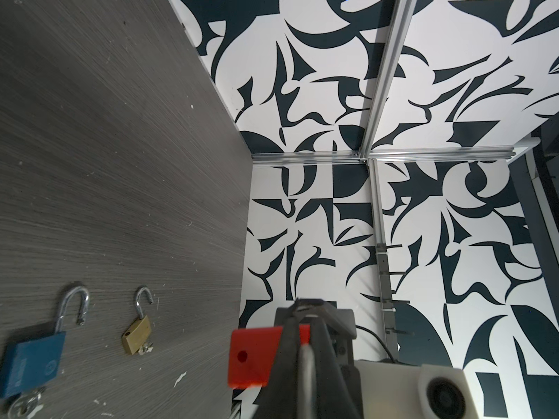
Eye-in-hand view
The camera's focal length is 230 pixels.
From this vantage point, how far off is the surface at column 498, row 122 (m)? Digits only.
0.653
Pick the nearer of the surface at column 534, row 28 and the surface at column 358, row 177.
surface at column 534, row 28
depth from camera for the surface at column 264, row 247
Give it in m. Digits only.
0.833
how far between the surface at column 264, row 247 and the surface at column 534, row 28
Give it in m. Digits only.
0.841
I want the one farther from the camera, the surface at column 152, row 53 or the surface at column 321, row 117.
surface at column 321, row 117
